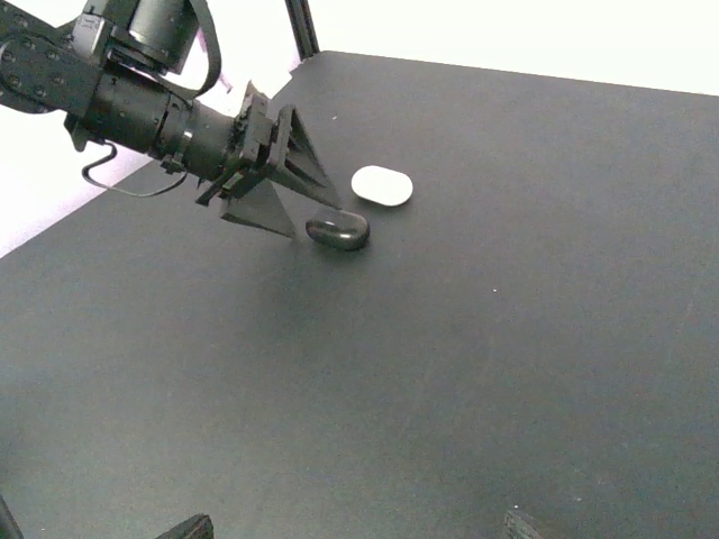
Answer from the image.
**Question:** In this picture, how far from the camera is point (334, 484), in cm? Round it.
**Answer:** Around 30 cm.

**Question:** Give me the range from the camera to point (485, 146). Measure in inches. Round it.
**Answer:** Maybe 21 in.

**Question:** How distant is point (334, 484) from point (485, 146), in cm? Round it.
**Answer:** That's roughly 39 cm.

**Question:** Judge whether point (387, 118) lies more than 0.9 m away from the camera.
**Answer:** No

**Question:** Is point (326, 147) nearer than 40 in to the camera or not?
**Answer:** Yes

